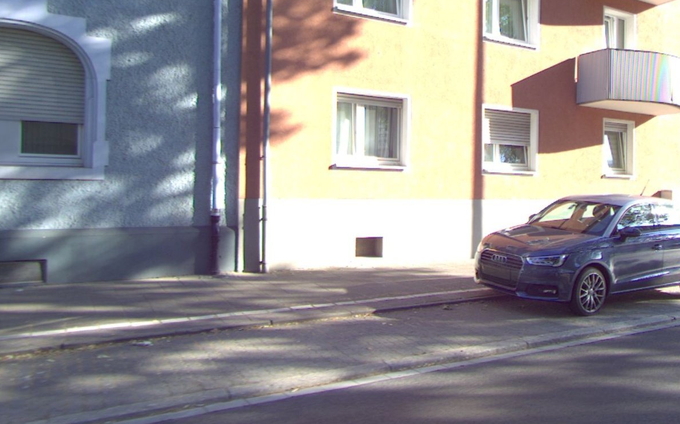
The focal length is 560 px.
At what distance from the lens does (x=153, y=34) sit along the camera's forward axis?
335 inches

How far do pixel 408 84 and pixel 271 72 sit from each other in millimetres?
2717

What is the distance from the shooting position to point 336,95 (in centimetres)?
998

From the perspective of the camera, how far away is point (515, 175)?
1178 cm

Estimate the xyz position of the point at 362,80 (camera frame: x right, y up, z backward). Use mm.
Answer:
(418, 2287, -10011)

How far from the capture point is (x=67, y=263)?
813cm

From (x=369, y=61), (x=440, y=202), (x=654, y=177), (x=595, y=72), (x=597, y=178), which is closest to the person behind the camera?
(x=369, y=61)

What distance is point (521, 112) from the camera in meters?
12.1

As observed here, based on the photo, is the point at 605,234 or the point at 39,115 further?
the point at 39,115

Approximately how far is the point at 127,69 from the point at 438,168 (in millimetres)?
5760

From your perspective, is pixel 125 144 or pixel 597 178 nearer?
pixel 125 144

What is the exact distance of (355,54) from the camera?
32.5 ft

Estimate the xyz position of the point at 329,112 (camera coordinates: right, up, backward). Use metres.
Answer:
(-0.18, 1.67, -9.75)

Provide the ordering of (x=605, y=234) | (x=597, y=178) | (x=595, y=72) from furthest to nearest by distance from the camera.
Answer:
(x=597, y=178) > (x=595, y=72) > (x=605, y=234)

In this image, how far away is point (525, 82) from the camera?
1181cm

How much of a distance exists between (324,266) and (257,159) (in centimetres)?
207

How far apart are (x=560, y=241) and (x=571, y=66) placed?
7100 millimetres

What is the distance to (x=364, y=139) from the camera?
1060 centimetres

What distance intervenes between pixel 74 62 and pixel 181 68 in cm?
145

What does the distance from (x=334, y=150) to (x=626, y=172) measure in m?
7.92

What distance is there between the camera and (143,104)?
850cm

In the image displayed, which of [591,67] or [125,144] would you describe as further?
[591,67]

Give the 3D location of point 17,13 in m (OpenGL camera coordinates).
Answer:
(-4.31, 2.56, -7.71)
